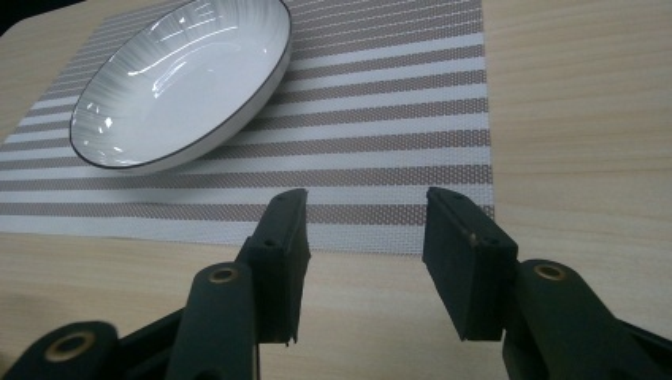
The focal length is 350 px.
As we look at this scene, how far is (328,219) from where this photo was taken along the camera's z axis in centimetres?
18.6

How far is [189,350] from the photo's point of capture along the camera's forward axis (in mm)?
50

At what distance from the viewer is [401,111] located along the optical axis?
208mm

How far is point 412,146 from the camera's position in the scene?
19.3cm

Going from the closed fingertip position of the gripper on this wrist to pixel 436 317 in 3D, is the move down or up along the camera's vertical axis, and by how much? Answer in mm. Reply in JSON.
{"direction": "down", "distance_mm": 47}

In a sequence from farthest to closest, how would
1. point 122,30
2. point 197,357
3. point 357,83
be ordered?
point 122,30, point 357,83, point 197,357

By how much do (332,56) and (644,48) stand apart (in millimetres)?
184

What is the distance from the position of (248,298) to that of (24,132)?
0.430m

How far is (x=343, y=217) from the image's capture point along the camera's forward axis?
0.601 feet

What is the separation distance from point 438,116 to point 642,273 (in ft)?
0.381

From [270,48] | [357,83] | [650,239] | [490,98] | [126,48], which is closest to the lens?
[650,239]

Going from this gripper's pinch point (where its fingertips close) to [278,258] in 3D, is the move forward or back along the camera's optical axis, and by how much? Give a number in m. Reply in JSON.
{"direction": "back", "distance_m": 0.041}

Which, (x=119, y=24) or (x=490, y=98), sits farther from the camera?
(x=119, y=24)

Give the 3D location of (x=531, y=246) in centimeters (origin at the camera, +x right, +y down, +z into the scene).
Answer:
(8.4, 2.4, 14.8)

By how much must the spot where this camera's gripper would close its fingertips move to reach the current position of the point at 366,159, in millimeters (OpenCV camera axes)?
(9, -24, 86)

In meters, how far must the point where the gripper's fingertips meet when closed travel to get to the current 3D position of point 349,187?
0.080

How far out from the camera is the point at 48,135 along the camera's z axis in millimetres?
334

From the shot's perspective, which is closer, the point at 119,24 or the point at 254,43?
the point at 254,43

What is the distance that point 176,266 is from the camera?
0.201 m

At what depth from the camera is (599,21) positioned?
19.8cm

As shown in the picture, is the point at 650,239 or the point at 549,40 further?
the point at 549,40

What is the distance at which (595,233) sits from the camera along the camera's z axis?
0.142 meters

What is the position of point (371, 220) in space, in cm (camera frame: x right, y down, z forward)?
(1.9, 1.6, 17.7)

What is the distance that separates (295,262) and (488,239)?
0.140 feet

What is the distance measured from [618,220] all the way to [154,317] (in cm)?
23.0

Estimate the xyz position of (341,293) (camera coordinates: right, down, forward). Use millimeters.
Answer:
(3, 49, 163)

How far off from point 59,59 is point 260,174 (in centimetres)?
39.5
